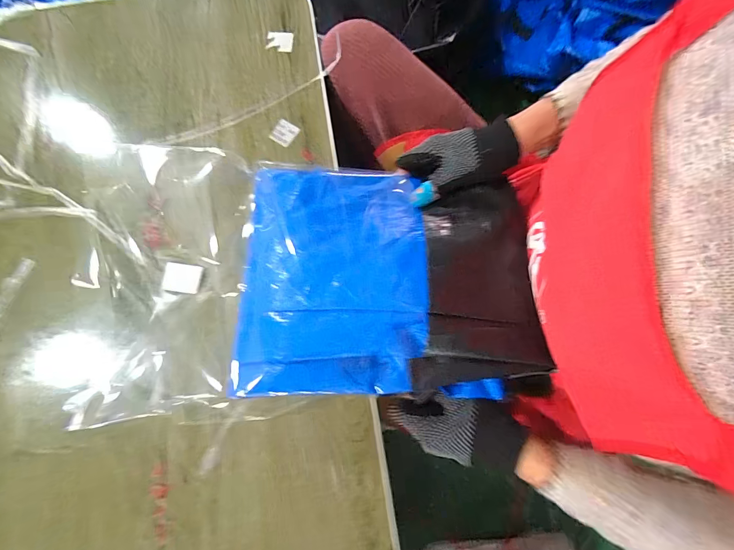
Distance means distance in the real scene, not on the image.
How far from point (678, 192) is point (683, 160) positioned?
0.62 inches

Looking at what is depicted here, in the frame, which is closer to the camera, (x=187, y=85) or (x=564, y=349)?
(x=564, y=349)

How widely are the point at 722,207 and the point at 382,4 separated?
2.453 feet

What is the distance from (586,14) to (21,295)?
101.1 cm

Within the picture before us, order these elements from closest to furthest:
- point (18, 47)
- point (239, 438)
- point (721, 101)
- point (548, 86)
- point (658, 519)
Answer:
point (721, 101)
point (658, 519)
point (239, 438)
point (18, 47)
point (548, 86)

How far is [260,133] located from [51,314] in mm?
303

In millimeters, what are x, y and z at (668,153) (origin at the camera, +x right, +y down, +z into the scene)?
(158, -64, 188)

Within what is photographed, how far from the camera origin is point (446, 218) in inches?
14.00

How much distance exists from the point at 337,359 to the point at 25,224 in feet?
1.329

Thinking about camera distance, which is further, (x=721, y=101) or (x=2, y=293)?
(x=2, y=293)

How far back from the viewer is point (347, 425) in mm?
362

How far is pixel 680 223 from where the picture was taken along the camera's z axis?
17.8 cm

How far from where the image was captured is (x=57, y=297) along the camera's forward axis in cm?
38.9

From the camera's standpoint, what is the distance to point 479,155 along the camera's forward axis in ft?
1.156

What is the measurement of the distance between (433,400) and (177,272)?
0.301 metres

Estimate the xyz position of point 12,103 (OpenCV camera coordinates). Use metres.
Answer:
(-0.437, -0.212, 0.442)

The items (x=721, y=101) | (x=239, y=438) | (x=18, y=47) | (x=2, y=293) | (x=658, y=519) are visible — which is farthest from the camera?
(x=18, y=47)

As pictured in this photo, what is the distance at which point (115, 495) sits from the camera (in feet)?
1.141

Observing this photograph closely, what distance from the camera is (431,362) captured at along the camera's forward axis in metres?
0.300

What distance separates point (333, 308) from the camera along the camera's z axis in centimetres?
30.0

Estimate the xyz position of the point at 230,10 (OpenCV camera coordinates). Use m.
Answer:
(-0.182, -0.351, 0.476)

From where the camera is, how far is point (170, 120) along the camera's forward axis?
439mm
